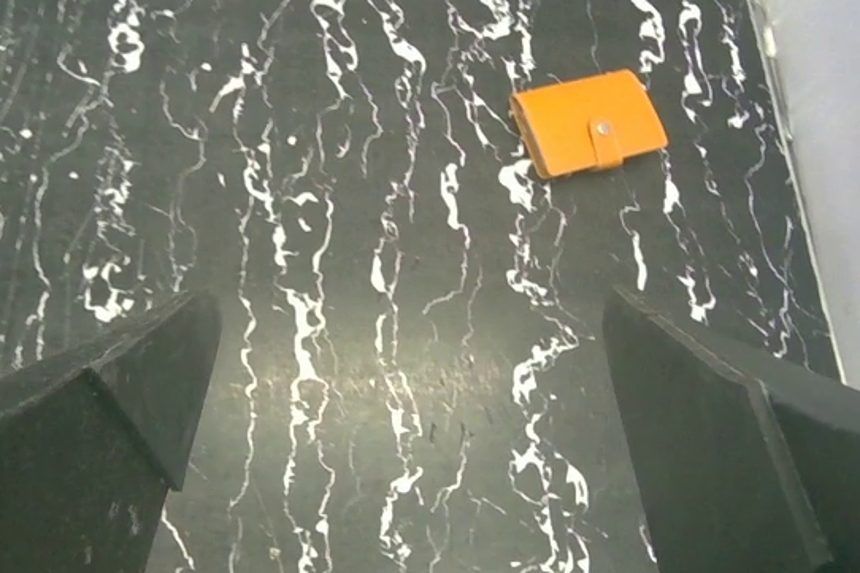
max dimension of the card holder @ (x=589, y=123) (millimeters):
111
depth of the card holder @ (x=589, y=123) (millimeters):
530
